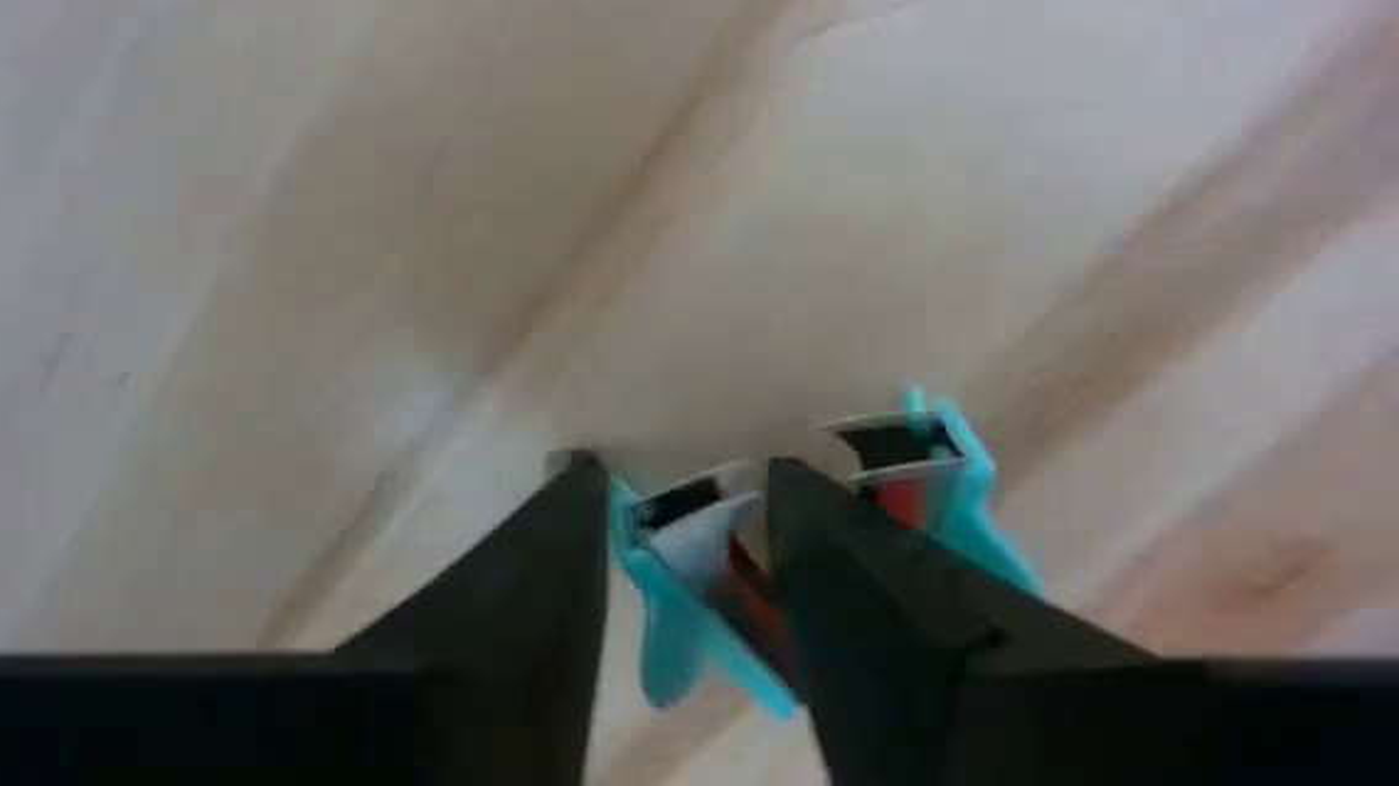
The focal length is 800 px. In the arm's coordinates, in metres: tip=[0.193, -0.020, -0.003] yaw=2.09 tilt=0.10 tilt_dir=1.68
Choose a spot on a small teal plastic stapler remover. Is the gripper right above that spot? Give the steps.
Small teal plastic stapler remover: at (685, 545)
Where the gripper would land: (691, 493)
Error right in the image ≈ -0.001 m
Error up in the image ≈ -0.004 m
Image right, in the arm's axes = (cos(yaw), sin(yaw)) = (cos(2.09), sin(2.09)) = (-0.496, 0.868)
Image up, in the arm's axes = (-sin(yaw), cos(yaw)) = (-0.868, -0.496)
Move = error right * image right + error up * image up = -0.001 * (-0.496, 0.868) + (-0.004) * (-0.868, -0.496) = (0.004, 0.001) m
Target = tip + move = (0.193, -0.020) + (0.004, 0.001) = (0.197, -0.019) m
Distance to move = sqrt(0.004^2 + 0.001^2) = 0.004 m
Lined up (within 0.02 m)? 0.004 < 0.02, so yes
